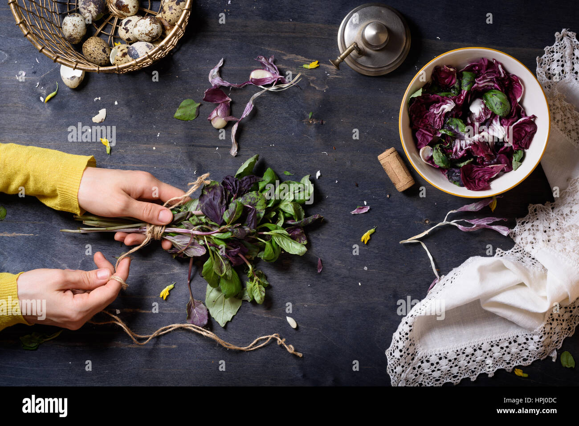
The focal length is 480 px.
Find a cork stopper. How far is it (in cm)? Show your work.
Location: (396, 169)
Edge pixels: (384, 151), (407, 188)
Size in the image = √((407 − 384)² + (188 − 151)²) = 44 px
Real size ≈ 4.6 cm
Distance = focal length × real size / size in the image = 480 × 4.6 / 44 = 50.2 cm
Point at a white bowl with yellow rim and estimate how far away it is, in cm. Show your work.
Location: (527, 102)
Edge pixels: (405, 152), (544, 94)
Size in the image = √((544 − 405)² + (152 − 94)²) = 151 px
Real size ≈ 14.8 cm
Distance = focal length × real size / size in the image = 480 × 14.8 / 151 = 47.0 cm
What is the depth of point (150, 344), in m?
0.52
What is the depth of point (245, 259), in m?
0.50
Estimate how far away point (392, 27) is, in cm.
51.6
